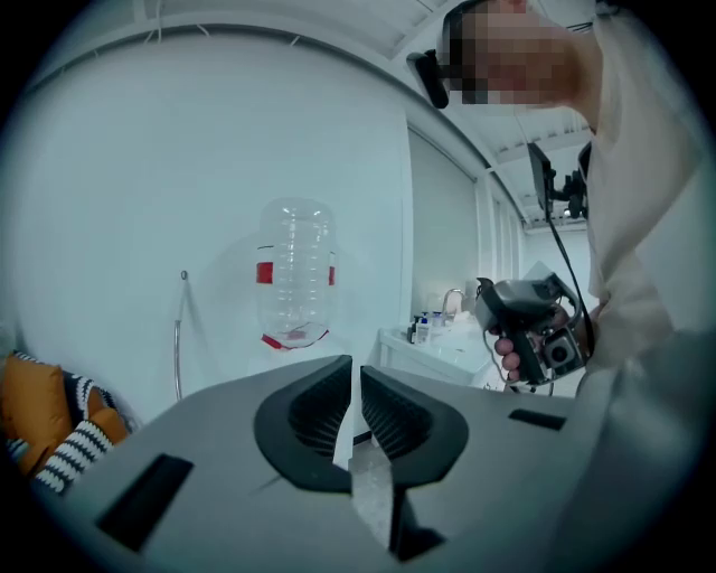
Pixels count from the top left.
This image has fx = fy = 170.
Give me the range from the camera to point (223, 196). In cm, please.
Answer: Close to 50.2cm.
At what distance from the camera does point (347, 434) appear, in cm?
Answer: 48.0cm, roughly.
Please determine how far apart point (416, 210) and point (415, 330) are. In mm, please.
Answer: My estimate is 954mm.
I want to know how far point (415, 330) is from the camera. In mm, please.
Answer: Close to 792mm.
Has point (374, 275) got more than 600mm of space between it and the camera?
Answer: yes
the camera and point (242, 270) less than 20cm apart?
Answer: no
